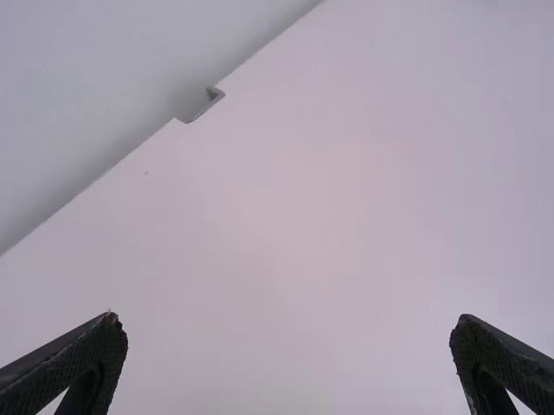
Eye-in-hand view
**How far from the camera would you say the surface at (23, 41) is? No need to be exact. Tell me briefly.**
Roughly 31 centimetres.

**Say the depth of the surface at (443, 55). No need to be exact. Answer in a sentence.**
I'd estimate 38 centimetres.

**what is distance of the surface at (206, 60) to the camera
No need to be exact. Answer in a sentence.**
It's about 45 centimetres away.

**Going by depth from the camera, is the surface at (266, 162) the nearer one relative to the surface at (240, 93)? (yes/no)**
yes

**Would the surface at (535, 248) be more than 36 centimetres from the camera in this shot? (yes/no)**
no

**I need the actual distance from the surface at (117, 41) to the surface at (266, 162), not the on-screen one. No need to be exact. Tell me briefly.**
Roughly 22 centimetres.

